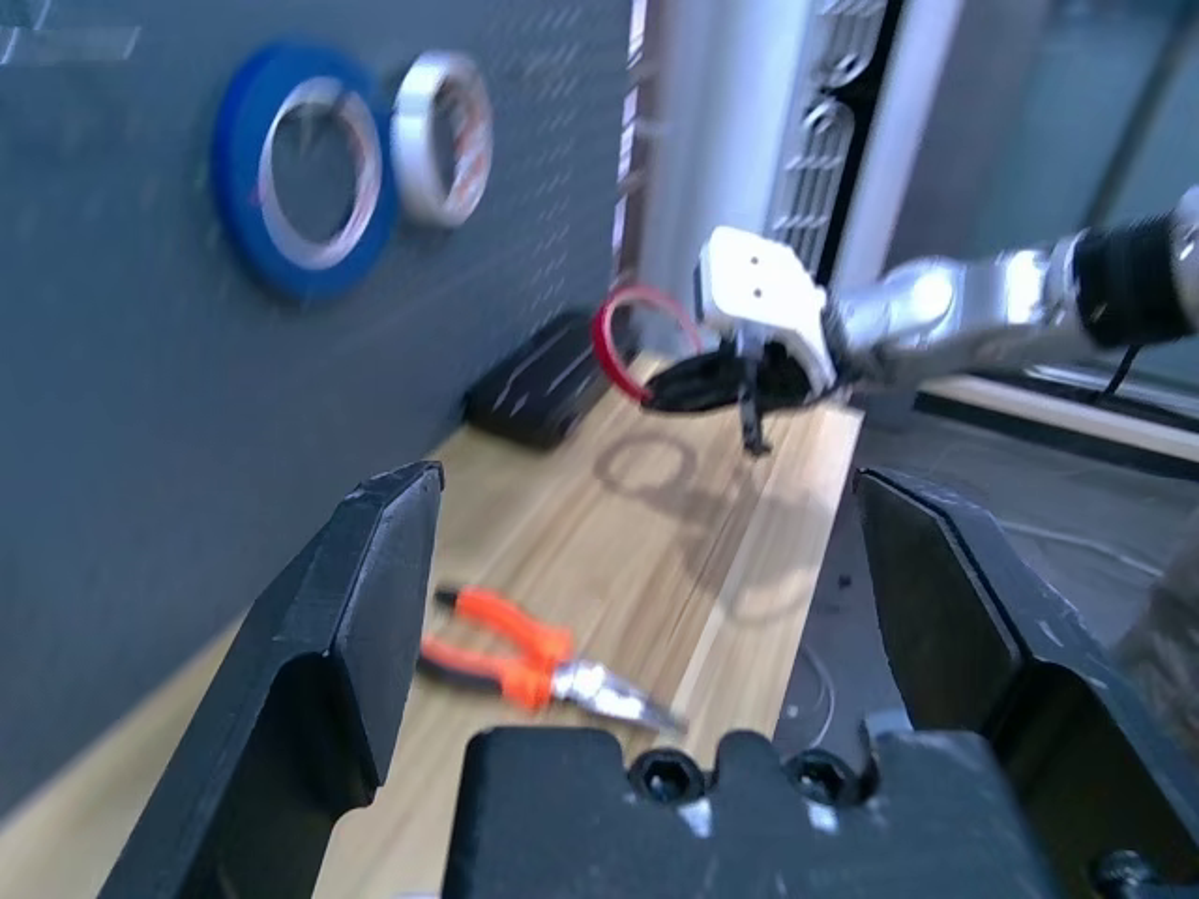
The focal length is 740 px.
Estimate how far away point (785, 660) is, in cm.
42.0
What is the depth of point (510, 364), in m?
0.616
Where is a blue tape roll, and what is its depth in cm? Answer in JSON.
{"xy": [306, 270], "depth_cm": 36.6}
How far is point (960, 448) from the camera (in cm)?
177.4
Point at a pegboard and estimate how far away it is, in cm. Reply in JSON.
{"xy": [193, 420], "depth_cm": 34.4}
